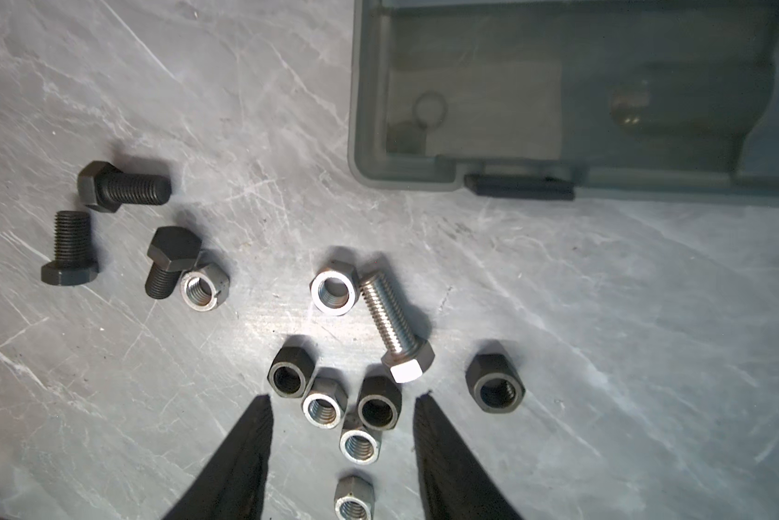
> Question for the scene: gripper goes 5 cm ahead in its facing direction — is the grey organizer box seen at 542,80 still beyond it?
Yep
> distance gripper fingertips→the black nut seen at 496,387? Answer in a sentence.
Measured from the fingertips, the black nut seen at 496,387 is 10.5 cm away.
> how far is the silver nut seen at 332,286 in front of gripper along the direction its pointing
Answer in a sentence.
For the fingertips to be even with the silver nut seen at 332,286, the arm must advance 8.1 cm.
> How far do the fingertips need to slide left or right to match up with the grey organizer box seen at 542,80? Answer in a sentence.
I need to move sideways to line up with the grey organizer box seen at 542,80, and the move is 8.2 cm right.
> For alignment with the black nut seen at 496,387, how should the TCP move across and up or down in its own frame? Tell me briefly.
Move the gripper 7.8 cm right and 5.0 cm down.
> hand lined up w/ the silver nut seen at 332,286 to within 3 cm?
Yep
